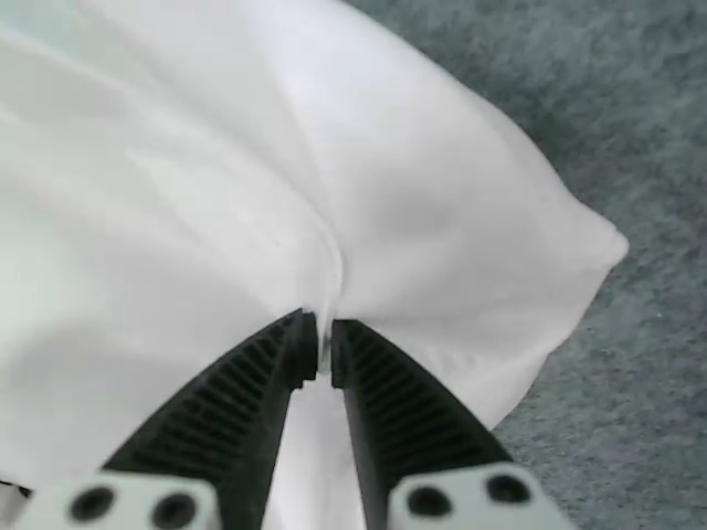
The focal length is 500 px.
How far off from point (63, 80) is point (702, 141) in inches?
5.27

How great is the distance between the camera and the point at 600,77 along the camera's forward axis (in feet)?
0.32

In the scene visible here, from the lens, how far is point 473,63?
0.318 ft

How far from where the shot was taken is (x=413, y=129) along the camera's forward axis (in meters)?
0.10

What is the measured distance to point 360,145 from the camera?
107 mm

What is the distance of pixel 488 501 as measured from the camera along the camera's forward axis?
7.3cm

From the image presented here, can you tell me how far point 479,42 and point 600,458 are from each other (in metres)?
0.17

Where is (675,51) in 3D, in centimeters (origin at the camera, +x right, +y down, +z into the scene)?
(6.2, -4.0, 9.5)

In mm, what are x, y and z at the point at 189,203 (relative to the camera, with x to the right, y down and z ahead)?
(-38, -13, 119)

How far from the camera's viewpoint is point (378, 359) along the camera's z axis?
0.11 m

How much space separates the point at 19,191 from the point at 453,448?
0.11 m

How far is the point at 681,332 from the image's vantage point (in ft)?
0.47

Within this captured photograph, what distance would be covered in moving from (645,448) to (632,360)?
2.19 inches

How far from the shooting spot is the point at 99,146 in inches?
4.38

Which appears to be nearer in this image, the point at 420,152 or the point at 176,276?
the point at 420,152

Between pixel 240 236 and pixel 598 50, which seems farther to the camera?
pixel 240 236

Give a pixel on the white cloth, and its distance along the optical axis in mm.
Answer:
(222, 166), 113 mm
